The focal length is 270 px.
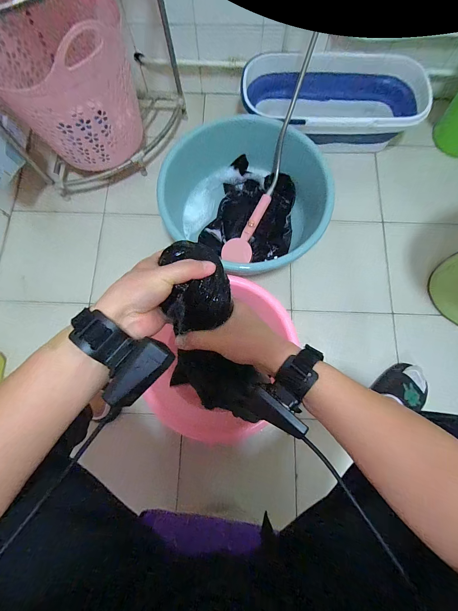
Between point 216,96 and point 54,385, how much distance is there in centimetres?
111.5

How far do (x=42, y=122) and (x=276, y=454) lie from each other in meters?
1.003

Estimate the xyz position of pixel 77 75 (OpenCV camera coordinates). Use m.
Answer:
(-0.297, -0.449, 0.535)

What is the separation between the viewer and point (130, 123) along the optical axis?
2.433 ft

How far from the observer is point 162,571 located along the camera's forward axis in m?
0.375

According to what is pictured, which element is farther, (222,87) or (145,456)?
(222,87)

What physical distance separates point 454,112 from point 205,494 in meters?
1.370

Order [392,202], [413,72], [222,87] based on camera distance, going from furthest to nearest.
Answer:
[392,202] > [222,87] > [413,72]

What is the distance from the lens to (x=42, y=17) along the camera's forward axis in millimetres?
694

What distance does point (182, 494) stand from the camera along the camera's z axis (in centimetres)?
70.4

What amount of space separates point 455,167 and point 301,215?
23.09 inches

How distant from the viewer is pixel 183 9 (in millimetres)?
765

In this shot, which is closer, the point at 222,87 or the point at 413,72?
the point at 413,72

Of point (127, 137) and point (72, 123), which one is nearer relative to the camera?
point (72, 123)

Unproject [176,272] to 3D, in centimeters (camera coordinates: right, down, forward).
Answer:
(-5.6, -3.5, 29.0)

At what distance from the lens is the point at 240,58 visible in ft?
2.892

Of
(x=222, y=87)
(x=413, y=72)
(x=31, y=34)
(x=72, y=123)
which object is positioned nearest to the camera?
(x=72, y=123)

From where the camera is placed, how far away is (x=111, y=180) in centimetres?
89.0

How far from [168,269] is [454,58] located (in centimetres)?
117.6

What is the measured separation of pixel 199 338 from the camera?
12.68 inches

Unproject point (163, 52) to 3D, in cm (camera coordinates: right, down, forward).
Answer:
(-20.6, -79.7, 86.2)

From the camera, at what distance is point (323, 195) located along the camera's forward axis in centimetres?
72.1

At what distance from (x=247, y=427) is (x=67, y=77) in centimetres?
88.7
